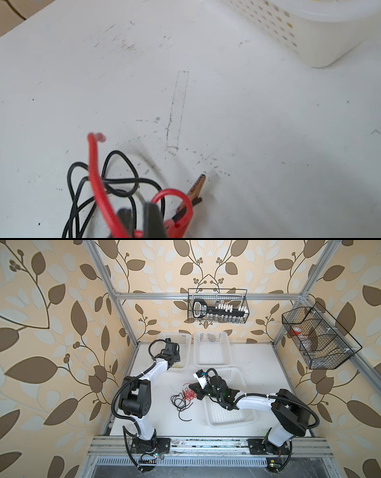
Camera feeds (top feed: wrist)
[INFO] depth at the spot at pixel <342, 123>: 27.0 cm
[INFO] Euclidean distance the spot at pixel <169, 8> to the table at pixel <70, 55>: 14.7 cm
[INFO] the spot at pixel <351, 5>–the spot at pixel <352, 145> distance: 11.1 cm
